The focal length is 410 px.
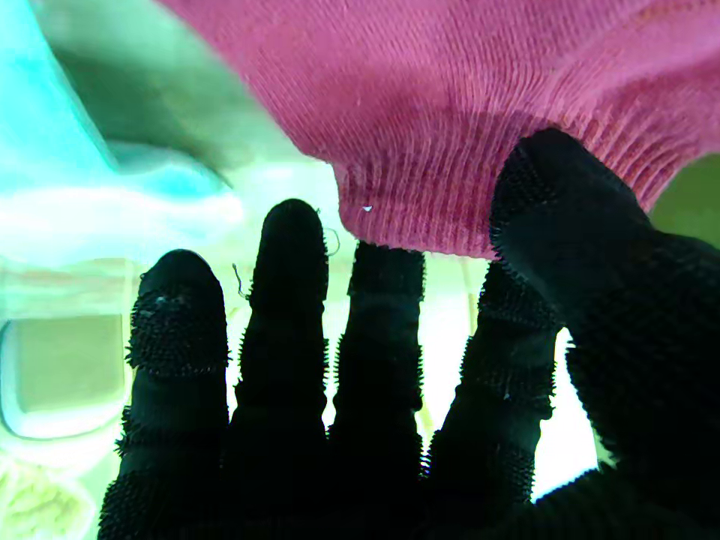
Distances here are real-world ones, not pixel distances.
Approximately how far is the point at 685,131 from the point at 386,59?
2.29 inches

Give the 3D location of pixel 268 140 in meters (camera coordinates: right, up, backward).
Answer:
(-0.023, 0.033, -0.104)

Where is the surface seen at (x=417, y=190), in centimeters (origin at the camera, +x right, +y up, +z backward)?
(1.1, 1.5, -7.9)

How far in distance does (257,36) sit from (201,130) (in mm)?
40

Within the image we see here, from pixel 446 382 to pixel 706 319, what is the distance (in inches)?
16.94

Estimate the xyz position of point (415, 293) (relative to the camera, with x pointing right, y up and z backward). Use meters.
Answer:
(0.013, -0.006, -0.101)

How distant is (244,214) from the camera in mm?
147

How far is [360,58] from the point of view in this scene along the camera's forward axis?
64mm

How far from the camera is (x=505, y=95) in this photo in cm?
6.7

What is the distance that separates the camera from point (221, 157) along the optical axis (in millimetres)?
109

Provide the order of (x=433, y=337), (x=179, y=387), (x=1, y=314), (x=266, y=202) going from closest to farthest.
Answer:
(x=179, y=387)
(x=266, y=202)
(x=1, y=314)
(x=433, y=337)

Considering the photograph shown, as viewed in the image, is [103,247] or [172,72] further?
[103,247]

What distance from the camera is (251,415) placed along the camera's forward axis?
87mm

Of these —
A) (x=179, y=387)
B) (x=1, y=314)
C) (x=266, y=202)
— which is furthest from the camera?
(x=1, y=314)

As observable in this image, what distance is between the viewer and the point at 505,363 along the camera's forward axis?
0.089 meters

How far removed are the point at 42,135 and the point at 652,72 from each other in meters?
0.109

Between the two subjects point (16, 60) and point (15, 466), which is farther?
point (15, 466)

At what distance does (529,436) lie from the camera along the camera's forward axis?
87mm

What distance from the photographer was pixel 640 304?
0.046m

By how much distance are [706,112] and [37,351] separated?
1.527ft

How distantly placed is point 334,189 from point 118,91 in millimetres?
70

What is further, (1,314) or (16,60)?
(1,314)

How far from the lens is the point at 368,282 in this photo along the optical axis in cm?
10.2
